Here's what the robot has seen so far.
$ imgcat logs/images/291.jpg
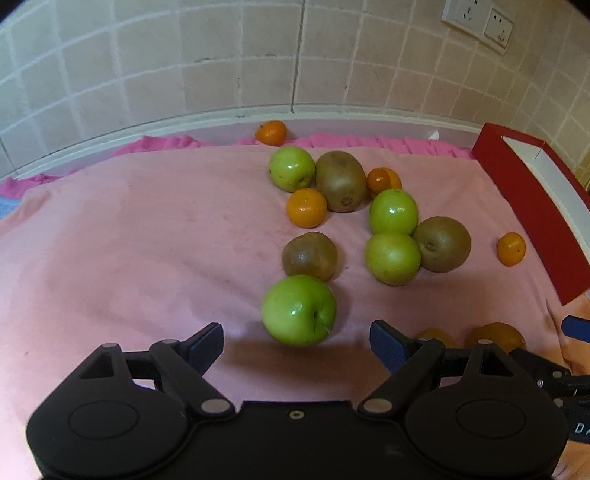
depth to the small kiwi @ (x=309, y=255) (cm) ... 19.4
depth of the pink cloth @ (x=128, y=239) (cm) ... 20.7
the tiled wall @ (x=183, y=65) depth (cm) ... 26.9
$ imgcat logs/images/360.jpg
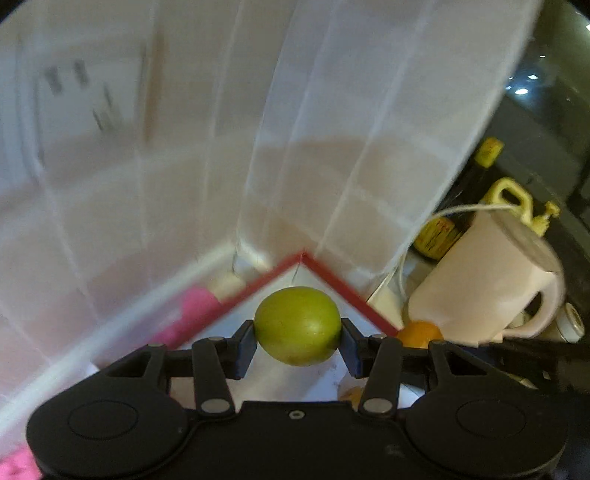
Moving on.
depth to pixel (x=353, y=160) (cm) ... 24.9
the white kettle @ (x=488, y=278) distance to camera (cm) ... 29.0
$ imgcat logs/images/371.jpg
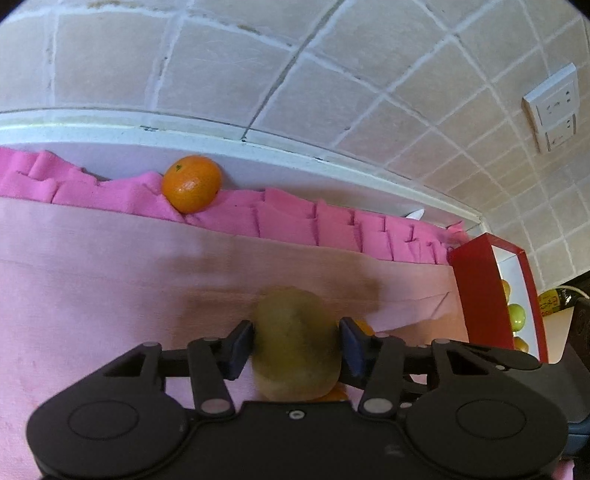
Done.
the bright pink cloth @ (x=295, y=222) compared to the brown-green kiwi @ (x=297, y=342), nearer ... brown-green kiwi
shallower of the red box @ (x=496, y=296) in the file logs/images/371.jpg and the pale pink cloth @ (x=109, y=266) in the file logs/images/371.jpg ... pale pink cloth
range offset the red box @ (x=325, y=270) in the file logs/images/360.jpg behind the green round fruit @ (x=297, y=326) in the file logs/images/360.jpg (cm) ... 17.3
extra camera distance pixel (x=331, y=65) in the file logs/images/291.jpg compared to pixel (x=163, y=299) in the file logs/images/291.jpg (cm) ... 13.6
